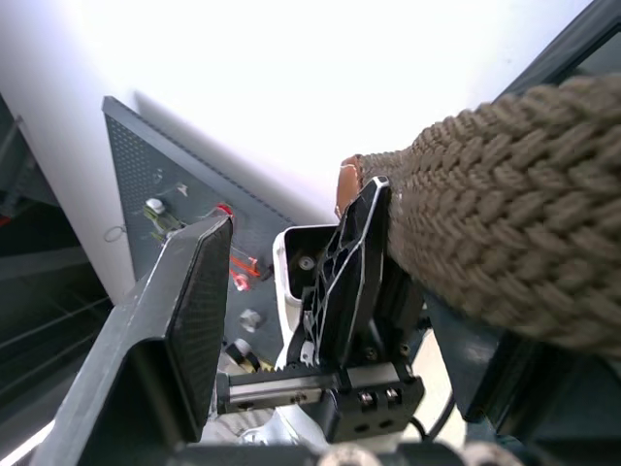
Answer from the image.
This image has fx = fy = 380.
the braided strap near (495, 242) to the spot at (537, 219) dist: 0.7 centimeters
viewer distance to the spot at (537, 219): 6.1 centimeters
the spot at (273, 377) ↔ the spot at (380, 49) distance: 70.7 centimeters
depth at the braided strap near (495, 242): 6.2 centimeters
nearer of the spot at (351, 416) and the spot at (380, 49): the spot at (351, 416)
